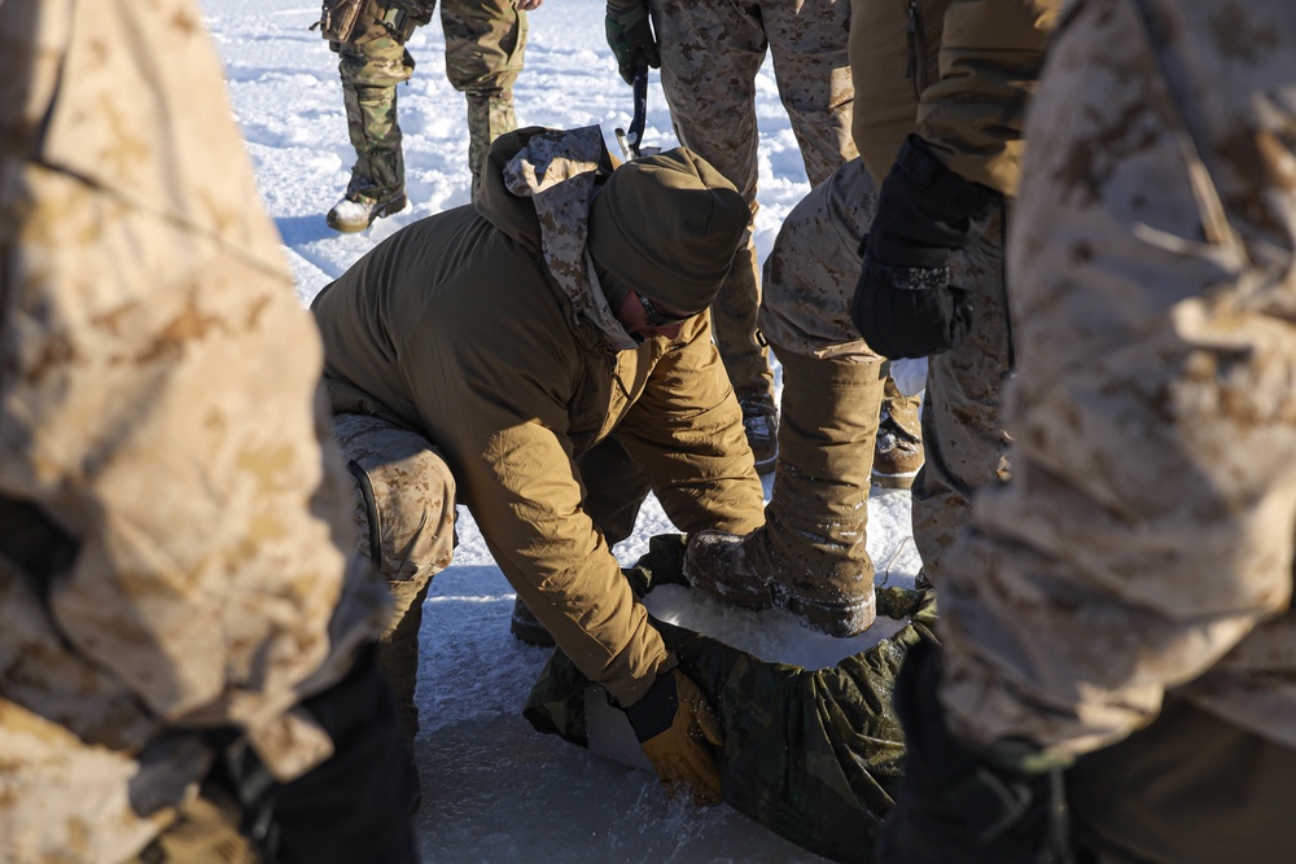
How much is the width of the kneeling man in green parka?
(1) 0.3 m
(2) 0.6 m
2
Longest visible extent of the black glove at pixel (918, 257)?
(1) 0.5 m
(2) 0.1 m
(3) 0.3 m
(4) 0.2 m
3
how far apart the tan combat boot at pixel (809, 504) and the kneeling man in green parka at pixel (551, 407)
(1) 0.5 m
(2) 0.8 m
1
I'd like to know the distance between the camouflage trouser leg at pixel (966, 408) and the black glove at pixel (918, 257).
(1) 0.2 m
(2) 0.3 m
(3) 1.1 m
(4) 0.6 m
2
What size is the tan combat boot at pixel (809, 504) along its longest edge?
0.4 m
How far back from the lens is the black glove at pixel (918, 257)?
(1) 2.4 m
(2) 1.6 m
1
